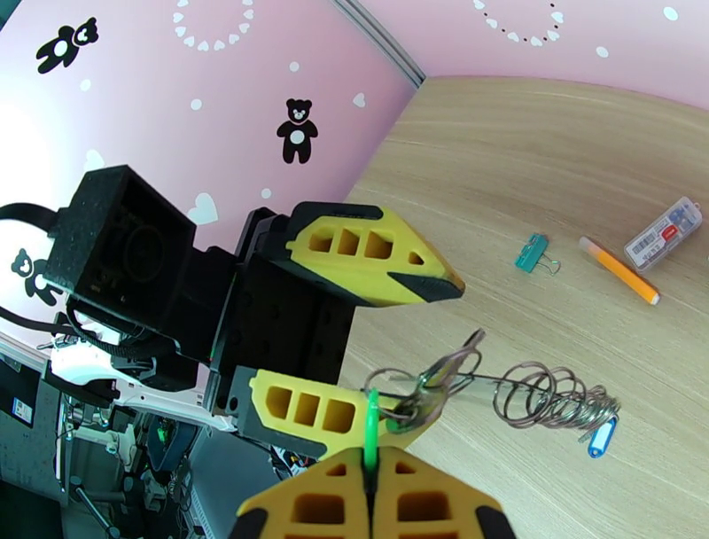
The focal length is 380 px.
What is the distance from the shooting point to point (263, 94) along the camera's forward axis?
704mm

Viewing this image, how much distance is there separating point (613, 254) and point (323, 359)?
0.39 meters

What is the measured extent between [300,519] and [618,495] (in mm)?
390

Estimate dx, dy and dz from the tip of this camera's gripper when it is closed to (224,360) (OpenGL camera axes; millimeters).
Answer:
(-59, 16, -50)

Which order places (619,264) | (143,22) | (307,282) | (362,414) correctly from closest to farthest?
(362,414) < (307,282) < (619,264) < (143,22)

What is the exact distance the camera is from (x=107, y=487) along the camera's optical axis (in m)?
2.11

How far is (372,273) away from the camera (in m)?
0.13

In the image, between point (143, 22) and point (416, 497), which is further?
point (143, 22)

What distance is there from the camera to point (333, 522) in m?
0.07

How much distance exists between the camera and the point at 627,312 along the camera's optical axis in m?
0.35

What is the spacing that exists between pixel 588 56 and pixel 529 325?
47.0cm

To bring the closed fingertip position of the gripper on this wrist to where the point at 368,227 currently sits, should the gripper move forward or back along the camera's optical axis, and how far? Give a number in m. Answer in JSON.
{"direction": "forward", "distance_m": 0.041}

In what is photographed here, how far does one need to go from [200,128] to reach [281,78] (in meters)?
0.21

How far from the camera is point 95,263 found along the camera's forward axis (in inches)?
3.40

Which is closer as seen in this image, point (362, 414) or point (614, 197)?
point (362, 414)

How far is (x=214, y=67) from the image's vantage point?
0.62 m

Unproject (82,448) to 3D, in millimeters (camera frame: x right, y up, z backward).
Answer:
(-2459, -1458, -2173)

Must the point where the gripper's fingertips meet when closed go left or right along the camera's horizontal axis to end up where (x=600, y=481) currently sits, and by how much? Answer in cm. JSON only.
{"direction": "right", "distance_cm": 24.9}

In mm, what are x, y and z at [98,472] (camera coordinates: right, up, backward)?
(-2304, -1653, -2159)

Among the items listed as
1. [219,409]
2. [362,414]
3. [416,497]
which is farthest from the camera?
[219,409]

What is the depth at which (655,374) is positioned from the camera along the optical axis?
29.7 centimetres

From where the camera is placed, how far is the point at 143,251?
0.354 ft

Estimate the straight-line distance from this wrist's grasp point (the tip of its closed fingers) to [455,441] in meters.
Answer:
0.39

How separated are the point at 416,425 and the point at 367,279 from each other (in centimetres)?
5.6

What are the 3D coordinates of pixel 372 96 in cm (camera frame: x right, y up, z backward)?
(1.4, 45.3, -84.4)

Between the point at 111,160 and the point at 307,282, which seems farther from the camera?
the point at 111,160

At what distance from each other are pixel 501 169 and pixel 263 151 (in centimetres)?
49.0
